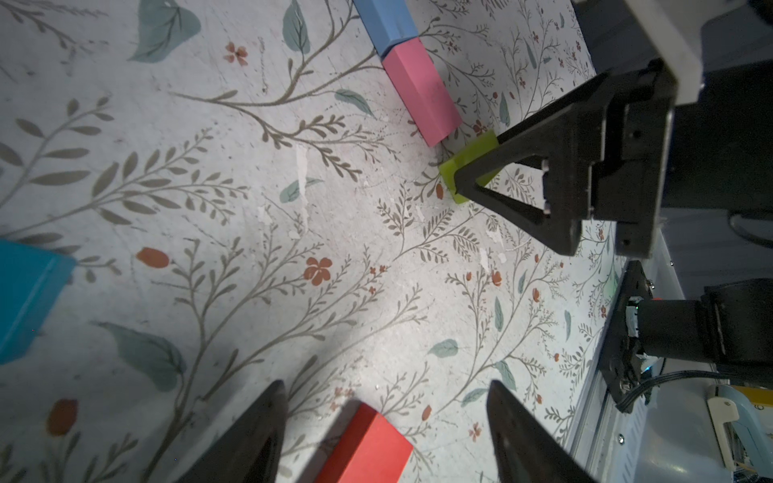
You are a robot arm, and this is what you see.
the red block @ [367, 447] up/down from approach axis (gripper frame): down 0.04 m
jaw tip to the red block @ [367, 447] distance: 0.04 m
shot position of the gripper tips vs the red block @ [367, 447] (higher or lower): higher
